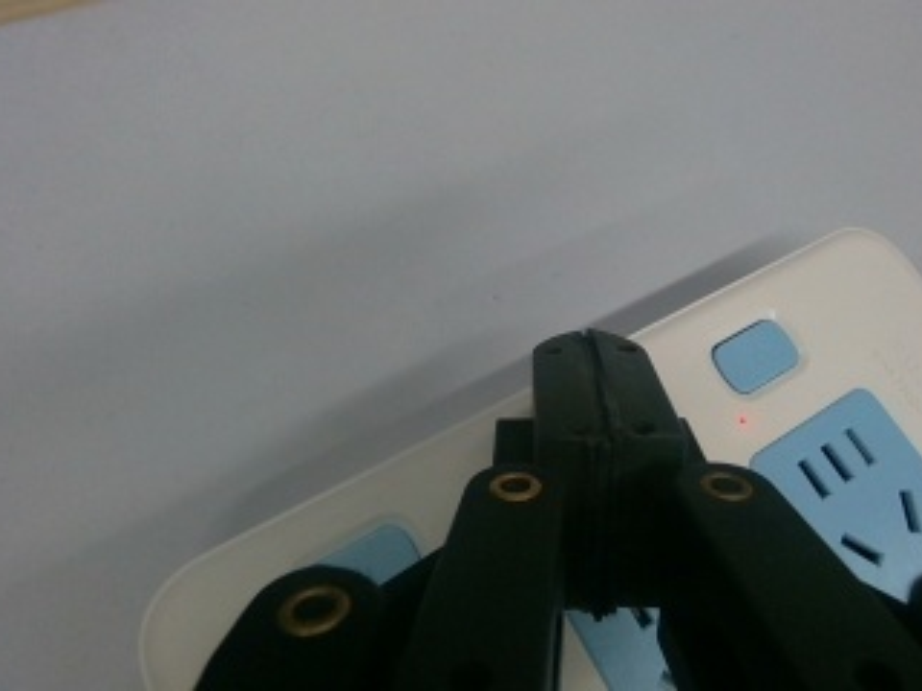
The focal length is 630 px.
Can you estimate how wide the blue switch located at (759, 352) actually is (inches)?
0.4 in
